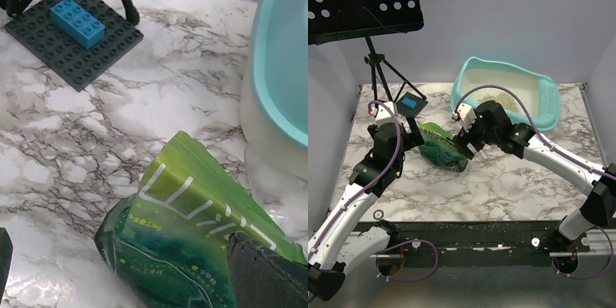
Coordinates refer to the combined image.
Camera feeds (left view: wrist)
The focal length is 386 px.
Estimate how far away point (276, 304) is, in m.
0.101
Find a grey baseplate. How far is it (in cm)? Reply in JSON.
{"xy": [80, 68], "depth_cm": 47.8}
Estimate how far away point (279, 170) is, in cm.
48.8
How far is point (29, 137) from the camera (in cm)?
44.2
